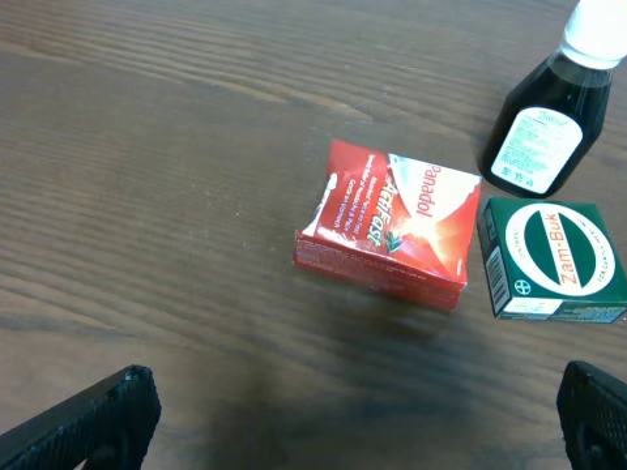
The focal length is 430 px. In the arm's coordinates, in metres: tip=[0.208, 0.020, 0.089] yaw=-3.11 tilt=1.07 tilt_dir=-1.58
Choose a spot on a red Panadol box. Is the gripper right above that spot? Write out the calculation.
Red Panadol box: at (387, 235)
Going straight down, the gripper lands at: (323, 454)
Offset right in the image ≈ 0.026 m
Offset up in the image ≈ 0.092 m
Image right, in the arm's axes = (cos(yaw), sin(yaw)) = (cos(-3.11), sin(-3.11)) = (-1.000, -0.032)
Image up, in the arm's axes = (-sin(yaw), cos(yaw)) = (0.032, -1.000)
Move = offset right * image right + offset up * image up = 0.026 * (-1.000, -0.032) + 0.092 * (0.032, -1.000) = (-0.023, -0.093) m
Target = tip + move = (0.208, 0.020) + (-0.023, -0.093) = (0.185, -0.073) m
Length of the move = sqrt((-0.023)^2 + (-0.093)^2) = 0.096 m
Lined up (within 0.02 m)? 0.096 >= 0.02, so no
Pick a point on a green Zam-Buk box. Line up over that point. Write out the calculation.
Green Zam-Buk box: at (555, 269)
Going straight down, the gripper lands at: (323, 454)
Offset right in the image ≈ 0.112 m
Offset up in the image ≈ 0.082 m
Image right, in the arm's axes = (cos(yaw), sin(yaw)) = (cos(-3.11), sin(-3.11)) = (-1.000, -0.032)
Image up, in the arm's axes = (-sin(yaw), cos(yaw)) = (0.032, -1.000)
Move = offset right * image right + offset up * image up = 0.112 * (-1.000, -0.032) + 0.082 * (0.032, -1.000) = (-0.109, -0.086) m
Target = tip + move = (0.208, 0.020) + (-0.109, -0.086) = (0.099, -0.066) m
Length of the move = sqrt((-0.109)^2 + (-0.086)^2) = 0.139 m
Lined up before the move (within 0.02 m)? 0.139 >= 0.02, so no
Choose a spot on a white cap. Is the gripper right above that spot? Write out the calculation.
White cap: at (608, 21)
Going straight down, the gripper lands at: (323, 454)
Offset right in the image ≈ 0.114 m
Offset up in the image ≈ 0.158 m
Image right, in the arm's axes = (cos(yaw), sin(yaw)) = (cos(-3.11), sin(-3.11)) = (-1.000, -0.032)
Image up, in the arm's axes = (-sin(yaw), cos(yaw)) = (0.032, -1.000)
Move = offset right * image right + offset up * image up = 0.114 * (-1.000, -0.032) + 0.158 * (0.032, -1.000) = (-0.109, -0.162) m
Target = tip + move = (0.208, 0.020) + (-0.109, -0.162) = (0.099, -0.142) m
Length of the move = sqrt((-0.109)^2 + (-0.162)^2) = 0.195 m
Lined up (within 0.02 m)? 0.195 >= 0.02, so no
